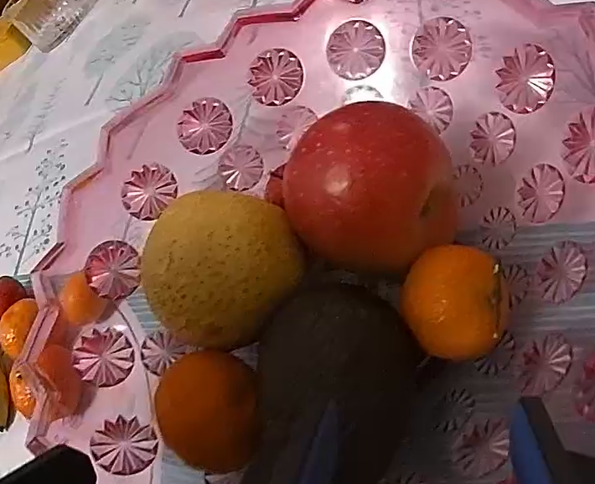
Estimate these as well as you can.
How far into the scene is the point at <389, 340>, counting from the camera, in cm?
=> 16 centimeters.
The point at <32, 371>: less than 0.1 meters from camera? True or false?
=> False
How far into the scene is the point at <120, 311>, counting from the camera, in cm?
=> Roughly 23 centimeters.
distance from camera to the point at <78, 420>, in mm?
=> 191 millimeters or so.
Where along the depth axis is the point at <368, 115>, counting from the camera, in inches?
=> It's 7 inches away.
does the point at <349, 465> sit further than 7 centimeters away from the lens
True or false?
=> True
